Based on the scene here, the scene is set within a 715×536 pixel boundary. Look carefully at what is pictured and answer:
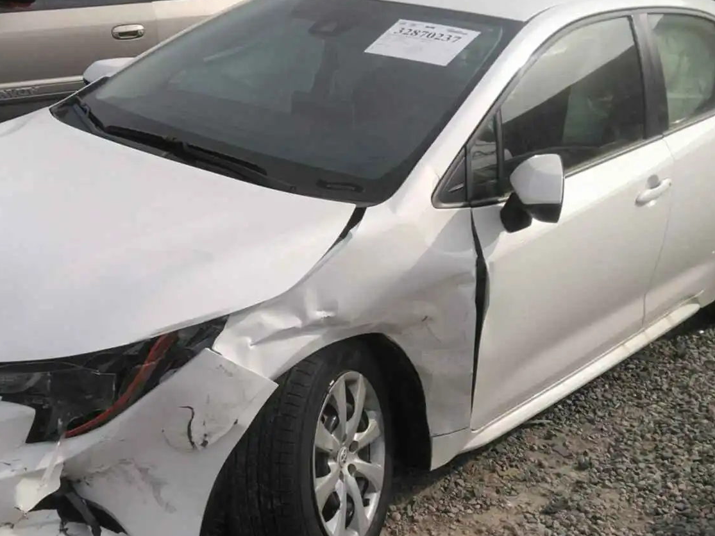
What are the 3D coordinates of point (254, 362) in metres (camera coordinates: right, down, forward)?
(-0.25, 0.23, 2.36)

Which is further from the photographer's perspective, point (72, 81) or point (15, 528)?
point (72, 81)

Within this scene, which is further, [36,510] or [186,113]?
[186,113]

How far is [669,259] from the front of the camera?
398cm

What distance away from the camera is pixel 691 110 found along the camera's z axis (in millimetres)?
4069

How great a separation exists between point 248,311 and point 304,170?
665 millimetres

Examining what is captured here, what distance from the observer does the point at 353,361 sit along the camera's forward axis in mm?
2675

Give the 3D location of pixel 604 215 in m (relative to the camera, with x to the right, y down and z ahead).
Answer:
(0.85, -0.18, 3.43)

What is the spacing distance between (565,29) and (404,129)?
78 centimetres

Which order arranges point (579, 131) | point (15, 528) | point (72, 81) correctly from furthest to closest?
point (72, 81), point (579, 131), point (15, 528)

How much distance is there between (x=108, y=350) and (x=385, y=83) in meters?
1.43

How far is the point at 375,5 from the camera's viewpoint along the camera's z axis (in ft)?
11.7

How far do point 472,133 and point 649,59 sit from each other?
121cm

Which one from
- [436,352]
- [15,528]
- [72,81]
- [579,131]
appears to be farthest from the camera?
[72,81]

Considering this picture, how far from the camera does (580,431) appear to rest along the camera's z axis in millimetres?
3865

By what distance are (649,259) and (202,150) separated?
181cm

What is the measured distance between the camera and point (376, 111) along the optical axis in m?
3.10

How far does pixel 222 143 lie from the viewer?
3.07 m

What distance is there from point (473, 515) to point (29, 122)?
212 centimetres

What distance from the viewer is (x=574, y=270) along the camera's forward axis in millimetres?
3341

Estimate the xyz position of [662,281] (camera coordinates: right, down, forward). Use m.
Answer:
(1.22, 0.06, 4.01)

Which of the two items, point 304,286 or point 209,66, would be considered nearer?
point 304,286

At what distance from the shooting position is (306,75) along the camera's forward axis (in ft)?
11.0
